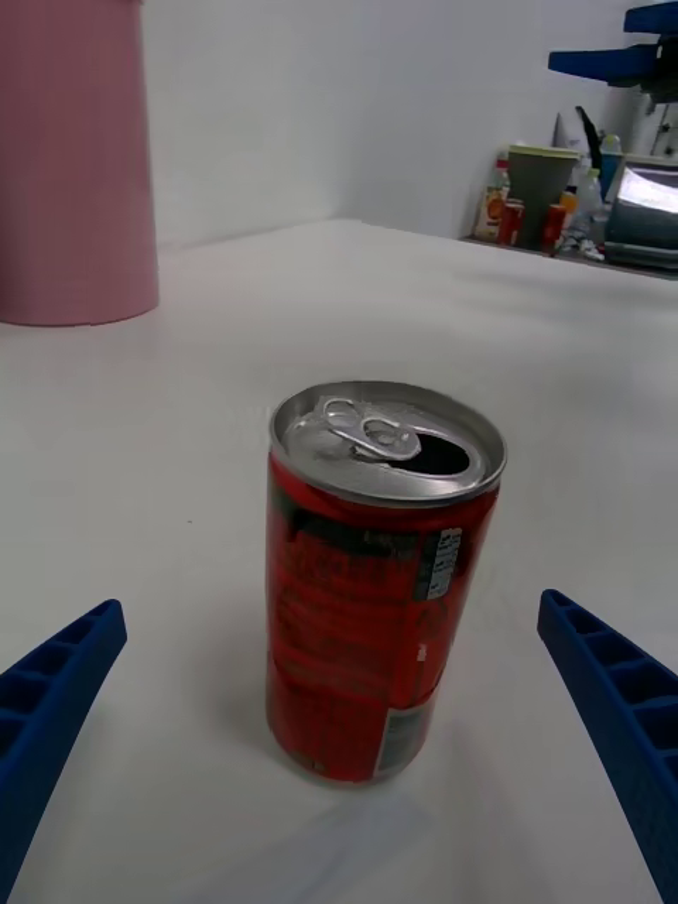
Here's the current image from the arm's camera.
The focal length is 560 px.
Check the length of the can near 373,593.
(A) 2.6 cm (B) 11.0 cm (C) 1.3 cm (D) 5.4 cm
(B)
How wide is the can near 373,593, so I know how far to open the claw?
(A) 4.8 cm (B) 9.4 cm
(A)
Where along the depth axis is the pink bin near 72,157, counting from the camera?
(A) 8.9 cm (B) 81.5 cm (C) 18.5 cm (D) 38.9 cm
(D)
